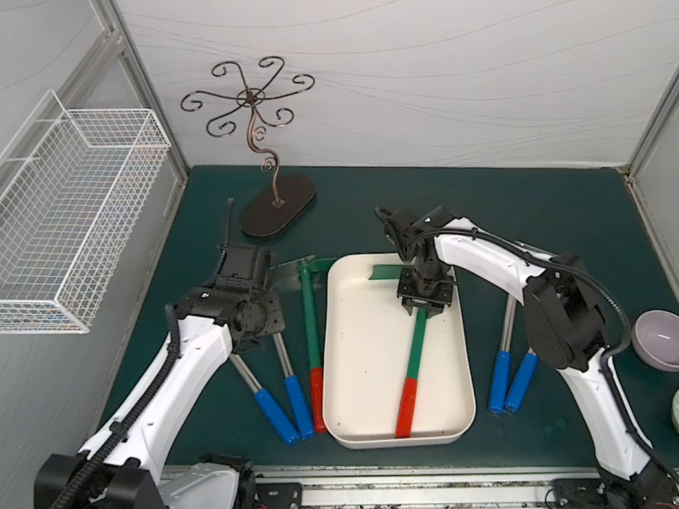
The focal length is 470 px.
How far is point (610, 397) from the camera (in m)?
0.623
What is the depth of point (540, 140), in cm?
121.3
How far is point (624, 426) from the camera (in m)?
0.632
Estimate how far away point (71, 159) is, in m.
0.789
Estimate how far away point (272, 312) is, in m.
0.764
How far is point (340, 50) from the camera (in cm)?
100.2
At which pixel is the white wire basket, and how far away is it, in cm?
(38, 244), 69.9 cm
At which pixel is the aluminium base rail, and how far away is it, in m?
(346, 503), 0.764 m
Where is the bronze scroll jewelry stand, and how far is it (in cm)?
(272, 207), 114.1 cm
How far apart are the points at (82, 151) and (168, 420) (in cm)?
57.1
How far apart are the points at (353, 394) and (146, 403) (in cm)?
46.5
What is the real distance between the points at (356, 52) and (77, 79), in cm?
52.2
